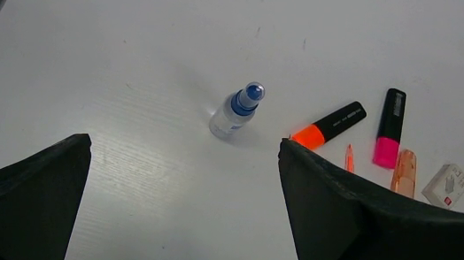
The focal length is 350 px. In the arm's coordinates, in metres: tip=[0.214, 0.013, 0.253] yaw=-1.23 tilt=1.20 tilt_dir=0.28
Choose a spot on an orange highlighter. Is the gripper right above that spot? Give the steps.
Orange highlighter: pixel (327, 128)
Where the gripper would land: (154, 188)
Offset right in the image ~ 0.198 m
Offset up in the image ~ 0.072 m
Image right, in the arm's axes = (cos(yaw), sin(yaw)) = (cos(-1.23), sin(-1.23)) = (0.334, -0.942)
Image up, in the arm's axes = (-sin(yaw), cos(yaw)) = (0.942, 0.334)
Move = offset right * image right + offset up * image up = 0.198 * (0.334, -0.942) + 0.072 * (0.942, 0.334) = (0.134, -0.162) m
New position = tip + move = (0.214, 0.013) + (0.134, -0.162) = (0.348, -0.149) m
Distance to move = sqrt(0.134**2 + (-0.162)**2) = 0.210 m
Lined up (within 0.02 m)? 0.210 >= 0.02, so no
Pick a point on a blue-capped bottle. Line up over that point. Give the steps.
Blue-capped bottle: pixel (236, 111)
Where the gripper would land: (154, 188)
Offset right in the image ~ 0.067 m
Offset up in the image ~ 0.062 m
Image right, in the arm's axes = (cos(yaw), sin(yaw)) = (cos(-1.23), sin(-1.23)) = (0.334, -0.942)
Image up, in the arm's axes = (-sin(yaw), cos(yaw)) = (0.942, 0.334)
Move = offset right * image right + offset up * image up = 0.067 * (0.334, -0.942) + 0.062 * (0.942, 0.334) = (0.081, -0.042) m
New position = tip + move = (0.214, 0.013) + (0.081, -0.042) = (0.295, -0.029) m
Distance to move = sqrt(0.081**2 + (-0.042)**2) = 0.091 m
Lined up before the move (within 0.02 m)? 0.091 >= 0.02, so no
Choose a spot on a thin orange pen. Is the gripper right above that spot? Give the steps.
Thin orange pen: pixel (349, 150)
Where the gripper would land: (154, 188)
Offset right in the image ~ 0.233 m
Offset up in the image ~ 0.049 m
Image right, in the arm's axes = (cos(yaw), sin(yaw)) = (cos(-1.23), sin(-1.23)) = (0.334, -0.942)
Image up, in the arm's axes = (-sin(yaw), cos(yaw)) = (0.942, 0.334)
Move = offset right * image right + offset up * image up = 0.233 * (0.334, -0.942) + 0.049 * (0.942, 0.334) = (0.124, -0.203) m
New position = tip + move = (0.214, 0.013) + (0.124, -0.203) = (0.338, -0.190) m
Distance to move = sqrt(0.124**2 + (-0.203)**2) = 0.238 m
Lined up (within 0.02 m)? 0.238 >= 0.02, so no
